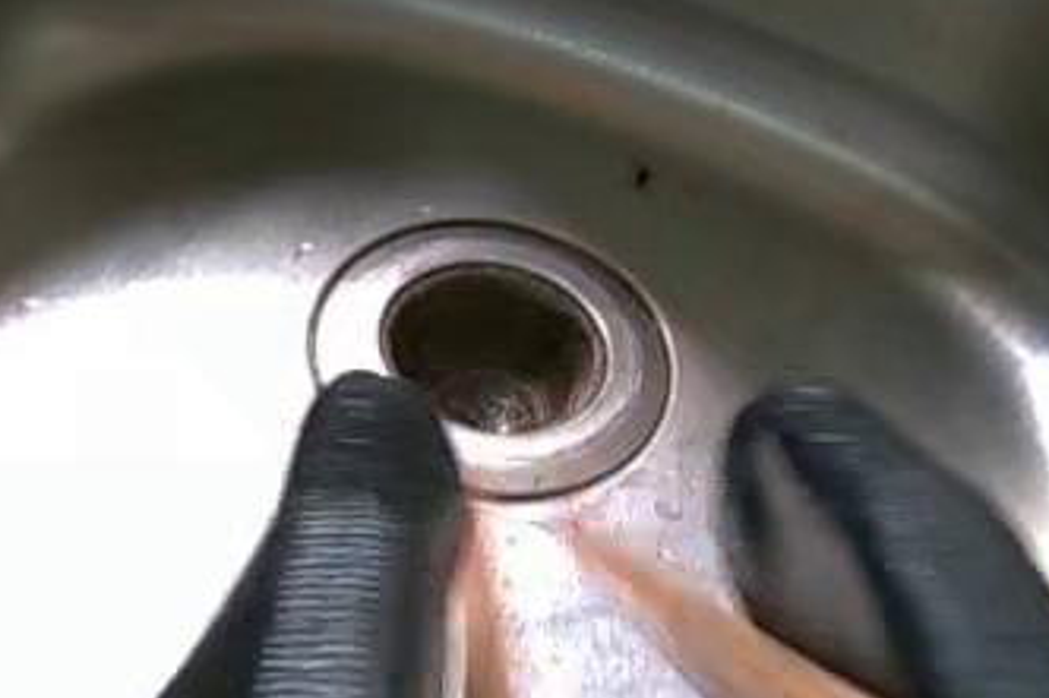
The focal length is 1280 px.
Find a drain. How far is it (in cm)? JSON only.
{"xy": [491, 345], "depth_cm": 37.1}
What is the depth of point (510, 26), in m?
0.428
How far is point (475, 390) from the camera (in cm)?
36.1
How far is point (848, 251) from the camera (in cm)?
39.9
